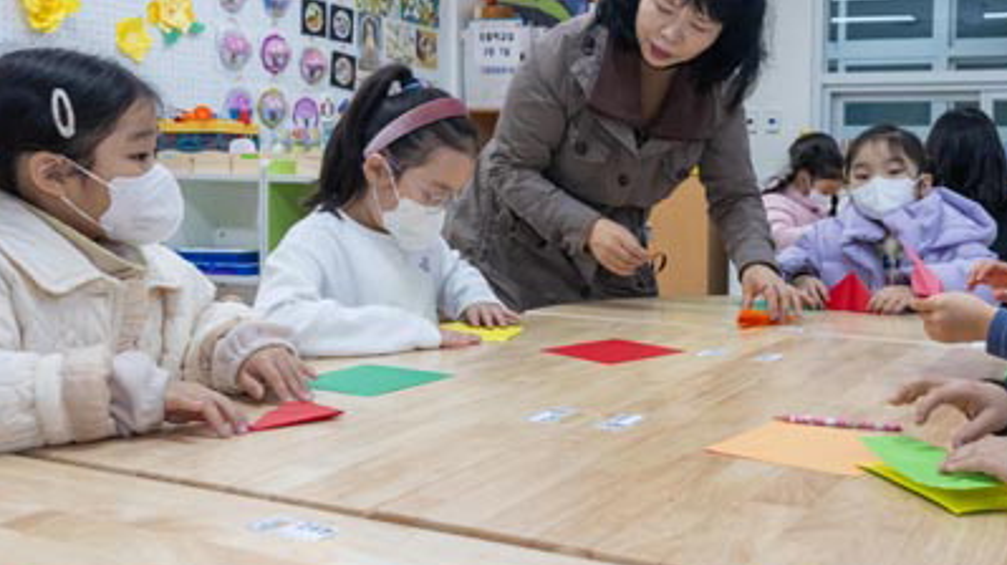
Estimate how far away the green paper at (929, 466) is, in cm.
98.2
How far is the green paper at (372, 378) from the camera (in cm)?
137.0
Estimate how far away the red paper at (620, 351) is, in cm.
164.1
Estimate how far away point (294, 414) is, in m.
1.15
